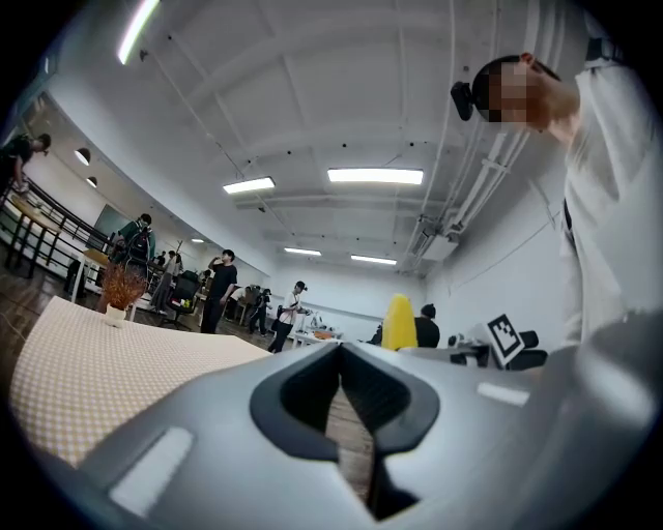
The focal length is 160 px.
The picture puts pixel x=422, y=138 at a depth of 1.76 meters.
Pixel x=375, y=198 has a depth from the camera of 2.89 meters.
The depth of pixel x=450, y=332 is 2.66 meters.
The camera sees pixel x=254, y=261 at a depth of 5.01 meters.
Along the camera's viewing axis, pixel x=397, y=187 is 2.54 meters out.
